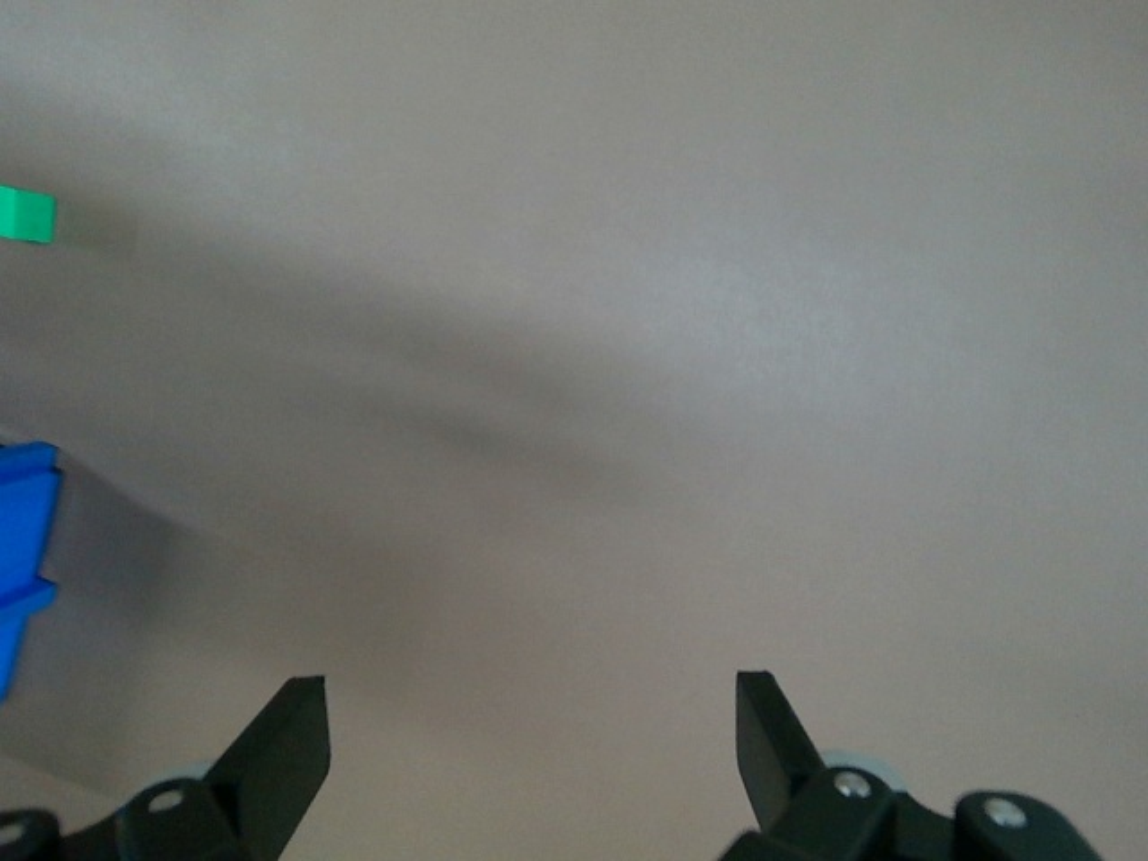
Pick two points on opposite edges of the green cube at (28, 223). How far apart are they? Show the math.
Actual size ~ 3.7 cm
Edges: (28, 191), (28, 241)
Size in the image = 241 - 191 = 50 px
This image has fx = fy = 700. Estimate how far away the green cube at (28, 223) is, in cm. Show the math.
Distance = focal length * actual size / size in the image = 700 * 3.7 / 50 = 51.8 cm
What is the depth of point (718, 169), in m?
0.483
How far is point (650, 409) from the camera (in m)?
0.513
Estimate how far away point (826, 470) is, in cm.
50.7
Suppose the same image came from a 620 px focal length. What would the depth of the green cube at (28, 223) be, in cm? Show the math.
Distance = focal length * actual size / size in the image = 620 * 3.7 / 50 = 45.9 cm
